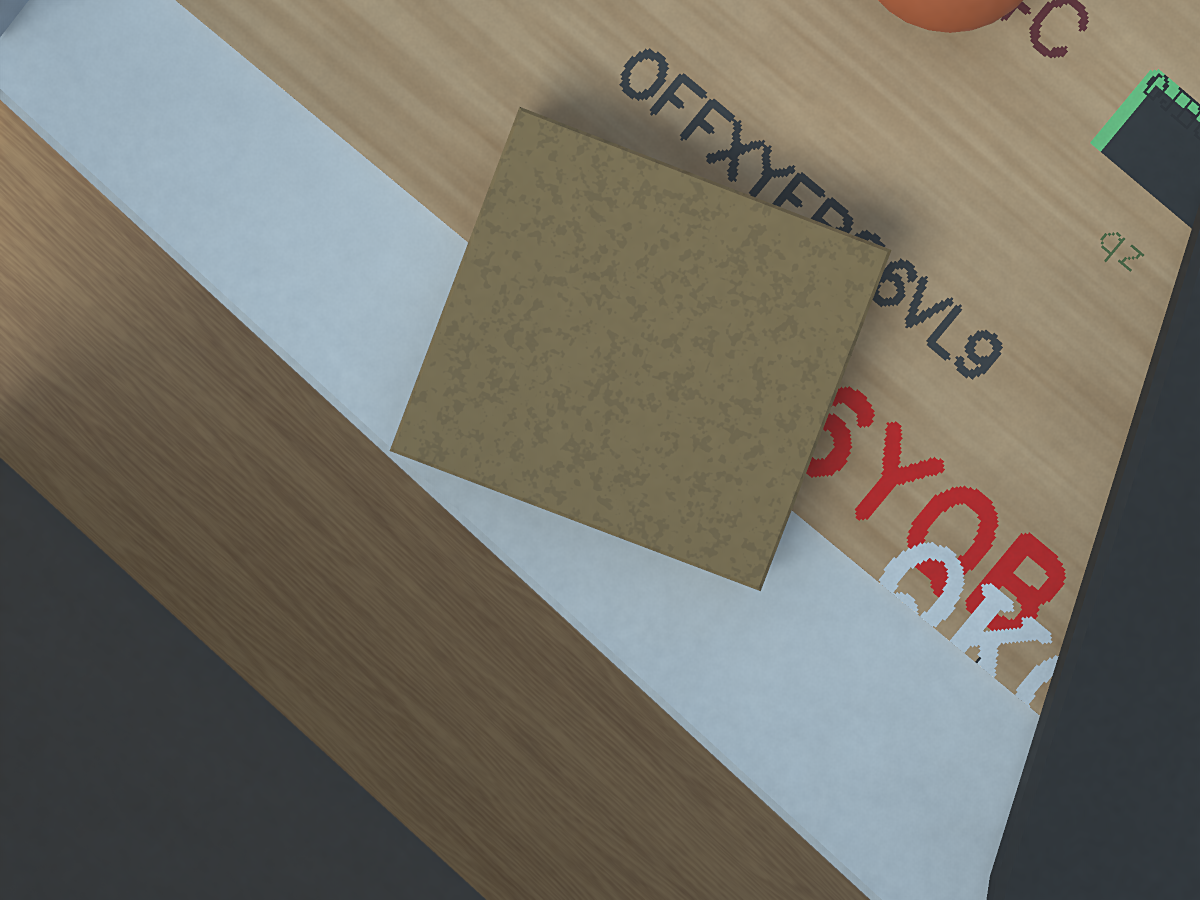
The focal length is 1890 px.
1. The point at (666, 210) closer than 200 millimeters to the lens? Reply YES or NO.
NO
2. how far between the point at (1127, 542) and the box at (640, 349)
approximately 120 millimeters
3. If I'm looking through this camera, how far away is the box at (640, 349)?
approximately 407 millimeters
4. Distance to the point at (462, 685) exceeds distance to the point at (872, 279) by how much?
approximately 870 millimeters
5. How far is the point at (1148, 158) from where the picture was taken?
approximately 433 millimeters
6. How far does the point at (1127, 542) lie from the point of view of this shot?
approximately 426 millimeters
